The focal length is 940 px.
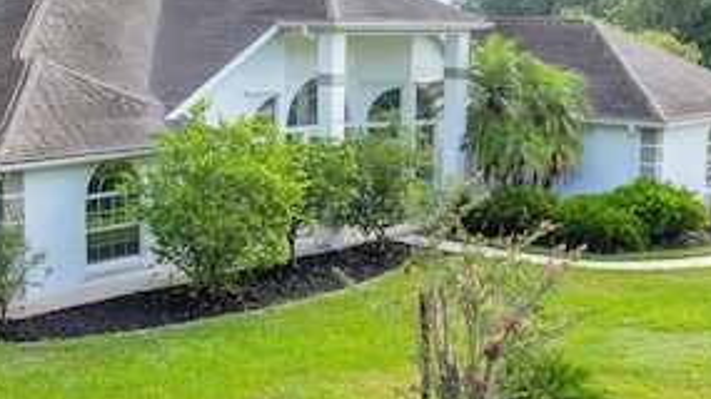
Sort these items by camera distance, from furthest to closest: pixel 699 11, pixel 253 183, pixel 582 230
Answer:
pixel 699 11 > pixel 582 230 > pixel 253 183

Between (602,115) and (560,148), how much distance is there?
70.1 inches

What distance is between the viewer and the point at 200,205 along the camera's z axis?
13.1 metres

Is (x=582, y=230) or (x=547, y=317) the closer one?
(x=547, y=317)

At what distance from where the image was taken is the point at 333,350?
11201 mm

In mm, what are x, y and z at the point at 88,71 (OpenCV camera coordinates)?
(-4663, -2253, 16291)

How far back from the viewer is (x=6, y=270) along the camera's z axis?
39.6ft

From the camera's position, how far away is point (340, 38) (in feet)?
56.7

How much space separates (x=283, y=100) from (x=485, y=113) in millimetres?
4701

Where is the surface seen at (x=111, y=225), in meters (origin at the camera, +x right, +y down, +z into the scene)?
(-3.81, 0.40, 14.64)

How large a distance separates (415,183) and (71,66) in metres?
6.30

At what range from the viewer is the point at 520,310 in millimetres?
7065

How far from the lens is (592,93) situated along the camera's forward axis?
71.5 ft

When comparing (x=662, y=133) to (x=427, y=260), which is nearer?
(x=427, y=260)

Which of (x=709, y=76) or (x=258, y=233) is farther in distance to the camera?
(x=709, y=76)

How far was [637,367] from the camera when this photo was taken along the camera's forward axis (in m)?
10.7

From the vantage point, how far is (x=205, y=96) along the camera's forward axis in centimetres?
1626

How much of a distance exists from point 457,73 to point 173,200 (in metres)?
8.40

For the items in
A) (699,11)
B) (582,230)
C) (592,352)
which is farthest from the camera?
(699,11)

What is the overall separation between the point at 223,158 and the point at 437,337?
7126 mm

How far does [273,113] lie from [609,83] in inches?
337

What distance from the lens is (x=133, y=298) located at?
540 inches

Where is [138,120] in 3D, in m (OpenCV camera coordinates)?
(-3.45, -1.26, 14.86)
